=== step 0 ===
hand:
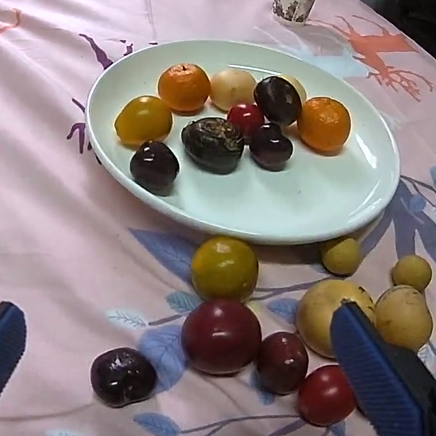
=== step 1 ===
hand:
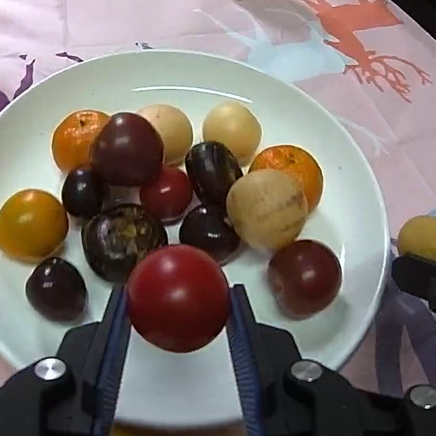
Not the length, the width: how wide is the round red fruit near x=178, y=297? approx. 1.1 inches
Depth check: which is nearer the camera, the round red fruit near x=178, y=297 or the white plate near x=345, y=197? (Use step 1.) the round red fruit
